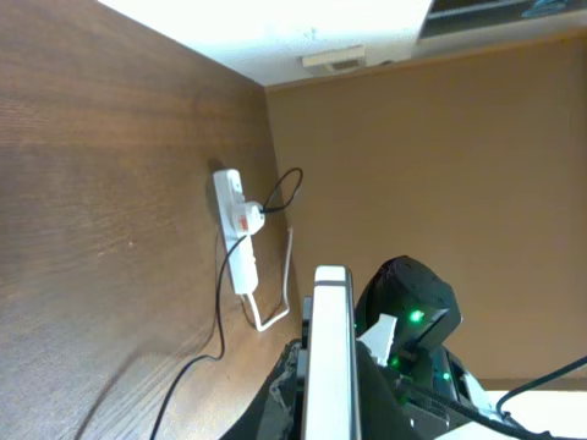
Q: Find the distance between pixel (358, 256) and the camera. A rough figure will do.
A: 102cm
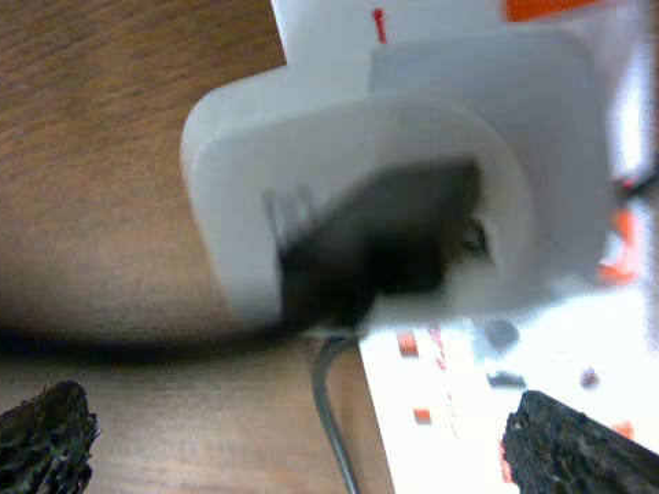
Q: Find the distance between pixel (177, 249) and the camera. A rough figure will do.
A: 16cm
